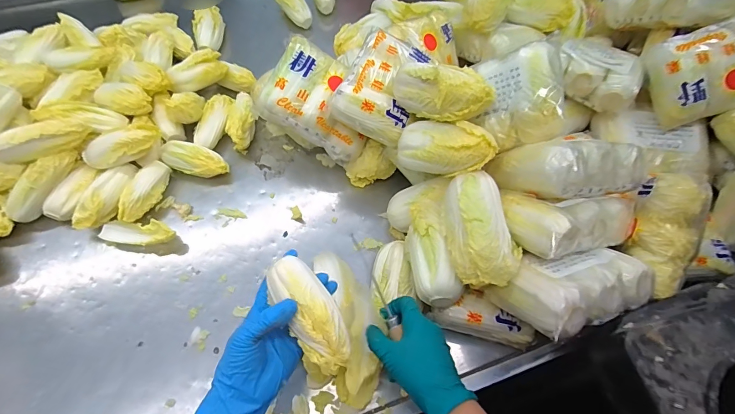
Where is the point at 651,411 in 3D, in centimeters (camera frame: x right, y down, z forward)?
(28.4, 20.4, 35.8)

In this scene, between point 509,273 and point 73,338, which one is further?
point 73,338

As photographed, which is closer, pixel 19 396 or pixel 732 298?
pixel 732 298

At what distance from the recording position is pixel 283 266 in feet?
1.223

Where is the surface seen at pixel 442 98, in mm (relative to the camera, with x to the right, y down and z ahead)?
(96, -138, 459)

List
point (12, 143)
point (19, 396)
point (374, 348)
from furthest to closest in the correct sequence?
1. point (12, 143)
2. point (19, 396)
3. point (374, 348)

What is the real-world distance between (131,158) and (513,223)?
1.950 ft

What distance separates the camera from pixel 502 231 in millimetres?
422

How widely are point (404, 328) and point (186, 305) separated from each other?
338 millimetres

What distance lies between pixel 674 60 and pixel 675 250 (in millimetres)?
330

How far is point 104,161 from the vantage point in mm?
578

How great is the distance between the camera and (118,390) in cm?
47.8

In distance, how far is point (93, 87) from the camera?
63.4 cm

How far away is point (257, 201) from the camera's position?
2.035 ft

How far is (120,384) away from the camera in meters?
0.481

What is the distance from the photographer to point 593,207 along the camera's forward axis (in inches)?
17.46

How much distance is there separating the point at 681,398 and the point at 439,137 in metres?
0.377

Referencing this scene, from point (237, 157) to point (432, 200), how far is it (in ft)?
1.246

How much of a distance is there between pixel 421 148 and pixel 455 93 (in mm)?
83

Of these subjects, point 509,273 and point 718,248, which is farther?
point 718,248

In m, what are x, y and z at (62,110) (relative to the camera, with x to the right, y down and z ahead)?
(-0.495, -0.156, 0.581)

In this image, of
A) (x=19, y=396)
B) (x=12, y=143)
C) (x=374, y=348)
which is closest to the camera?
(x=374, y=348)

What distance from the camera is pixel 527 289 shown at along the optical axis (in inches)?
15.72
